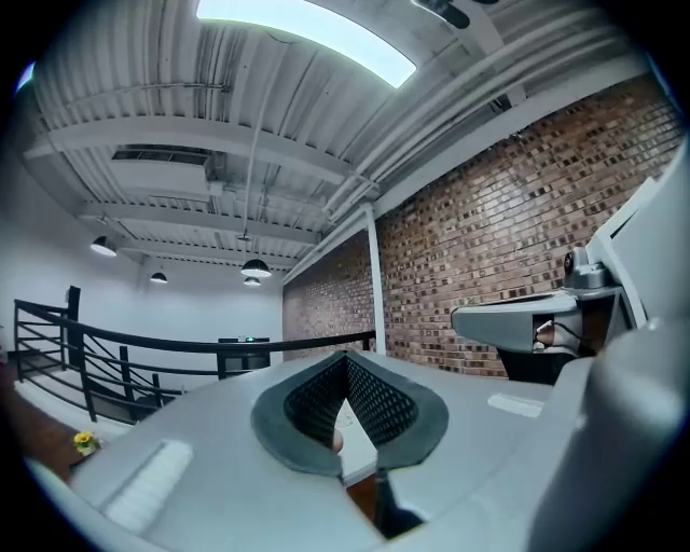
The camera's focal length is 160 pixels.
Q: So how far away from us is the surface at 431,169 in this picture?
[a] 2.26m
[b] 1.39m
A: [b] 1.39m
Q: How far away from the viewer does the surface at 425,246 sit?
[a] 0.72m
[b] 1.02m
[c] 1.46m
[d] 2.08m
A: [c] 1.46m
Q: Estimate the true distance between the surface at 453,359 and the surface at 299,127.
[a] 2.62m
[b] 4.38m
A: [a] 2.62m
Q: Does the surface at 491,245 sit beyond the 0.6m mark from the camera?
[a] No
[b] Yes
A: [b] Yes
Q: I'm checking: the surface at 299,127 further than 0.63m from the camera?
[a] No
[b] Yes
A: [b] Yes
